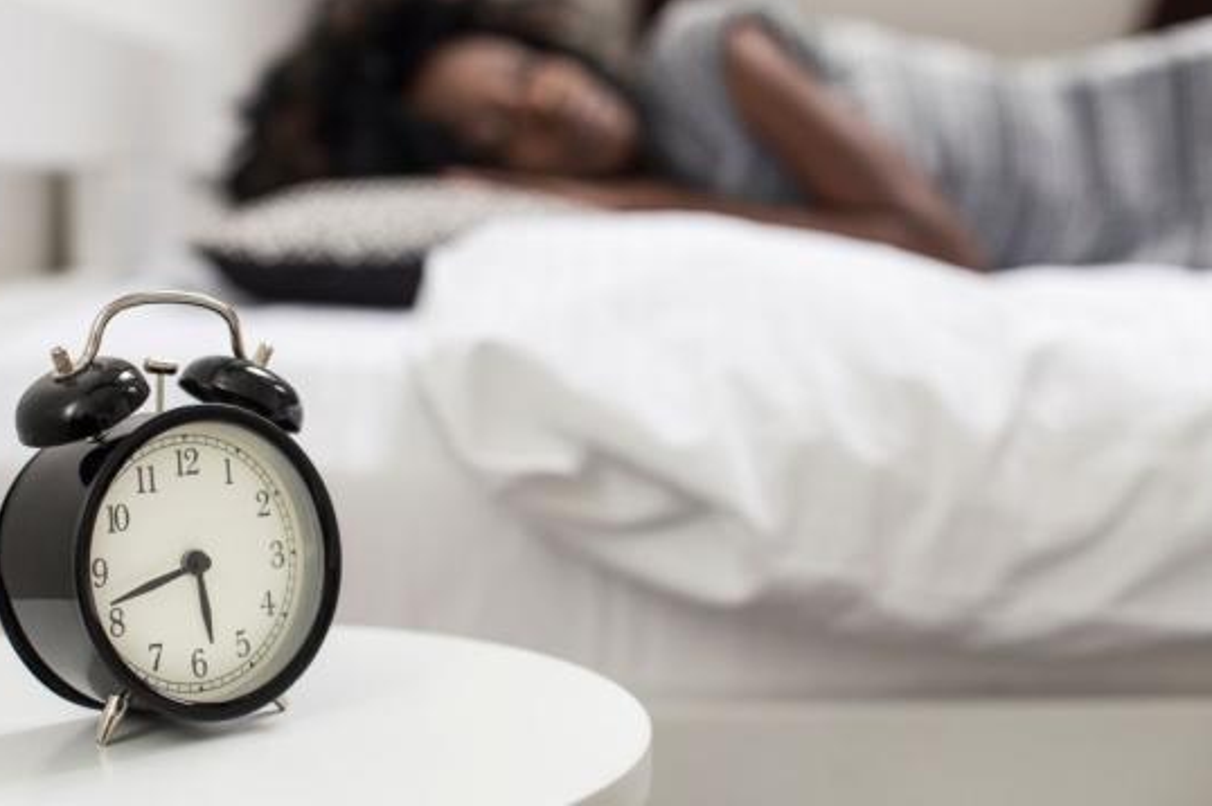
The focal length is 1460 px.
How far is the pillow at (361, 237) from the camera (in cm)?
123.0
